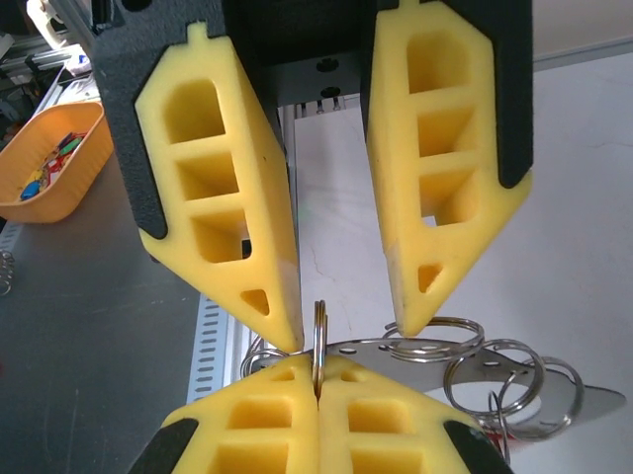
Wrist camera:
- What's the depth of the orange bin near 49,164 in this frame?
A: 70.2 cm B: 36.7 cm
- A
- How distant is point 204,315 from the orange bin near 49,164?
A: 77.5 cm B: 47.6 cm
- B
- Checking: how far is point 426,75 from my camera right now?
A: 13.5 cm B: 7.6 cm C: 2.4 cm D: 4.3 cm
- B
